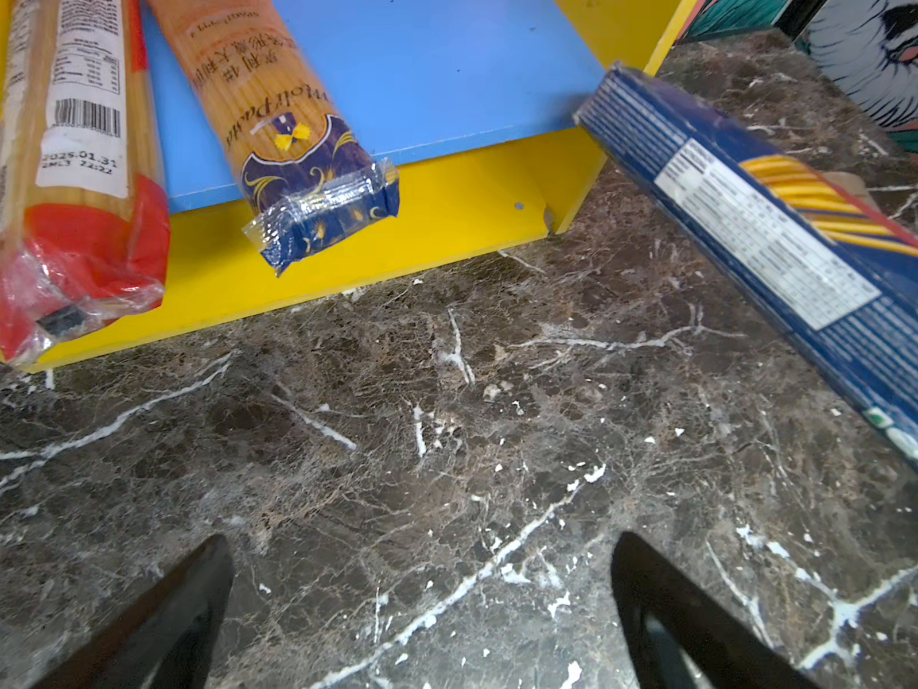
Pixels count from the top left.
Let me know the depth of the spaghetti bag located at (80, 271). Reply in plain English.

The spaghetti bag located at (80, 271) lies at roughly 17.0 cm from the camera.

From where this photo was taken, how far away is the Barilla pack located at (868, 300)? Reply in plain English.

In this image, the depth of the Barilla pack located at (868, 300) is roughly 16.0 cm.

The Barilla pack located at (868, 300), left or right of the fingertips, and how much? Reply in plain English.

The arm's lateral step to align the jaws with the Barilla pack located at (868, 300) is 18.7 cm right.

need to line the fingers up with the spaghetti bag located at (80, 271), which way, left or right? Reply in plain English.

With the gripper as reference, the spaghetti bag located at (80, 271) sits to the left.

Teleop check: in the wrist view, should I jog up or down to line up with the spaghetti bag located at (80, 271), and how far? Reply in plain English.

Viewed through the wrist-mounted camera, the spaghetti bag located at (80, 271) is displaced vertically from the gripper's boresight by 3.4 cm up.

